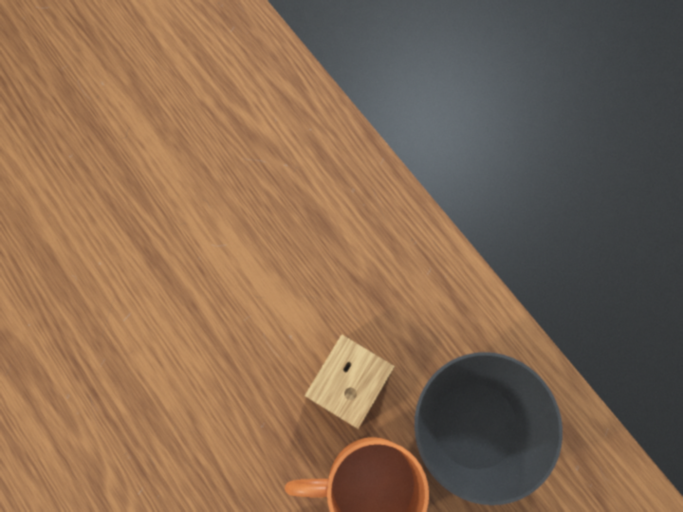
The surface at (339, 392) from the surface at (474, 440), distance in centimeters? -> 14 cm
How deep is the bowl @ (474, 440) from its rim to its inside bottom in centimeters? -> 5 cm
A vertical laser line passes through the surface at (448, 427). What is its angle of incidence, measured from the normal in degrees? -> 0°
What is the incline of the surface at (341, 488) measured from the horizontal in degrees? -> 0°
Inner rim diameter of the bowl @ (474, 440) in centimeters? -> 12 cm
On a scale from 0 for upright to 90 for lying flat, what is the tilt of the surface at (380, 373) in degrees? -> 90°
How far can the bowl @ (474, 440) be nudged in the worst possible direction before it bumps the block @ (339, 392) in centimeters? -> 3 cm
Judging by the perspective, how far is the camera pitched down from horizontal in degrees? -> 76°
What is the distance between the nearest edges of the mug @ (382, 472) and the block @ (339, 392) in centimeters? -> 1 cm
